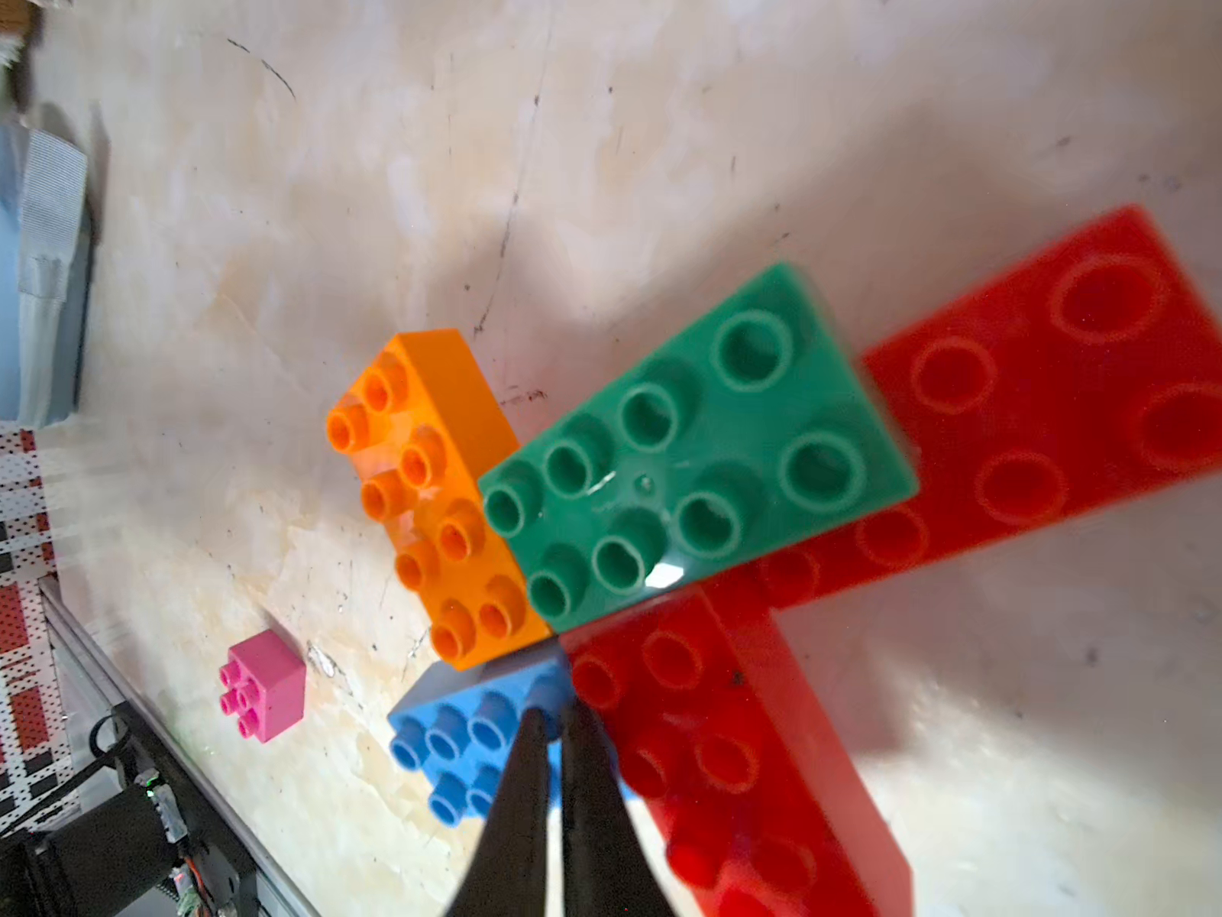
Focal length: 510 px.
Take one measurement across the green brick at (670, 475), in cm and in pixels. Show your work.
Real span ≈ 6.1 cm
Opposite edges: (517, 560), (855, 374)
Span in pixels = √((855 - 517)² + (560 - 374)²) = 386 px
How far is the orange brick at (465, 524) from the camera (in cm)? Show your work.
Real span ≈ 6.3 cm
Opposite edges: (380, 355), (526, 645)
Span in pixels = √((526 - 380)² + (645 - 355)²) = 325 px
Distance = focal length × real span / span in pixels = 510 × 6.3 / 325 = 9.9 cm
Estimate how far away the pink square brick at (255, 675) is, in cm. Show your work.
Real span ≈ 4.2 cm
Opposite edges: (236, 644), (288, 727)
Span in pixels = √((288 - 236)² + (727 - 644)²) = 98 px
Distance = focal length × real span / span in pixels = 510 × 4.2 / 98 = 21.9 cm
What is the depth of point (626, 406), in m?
0.076
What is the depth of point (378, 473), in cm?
11.7
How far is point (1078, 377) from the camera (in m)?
0.064
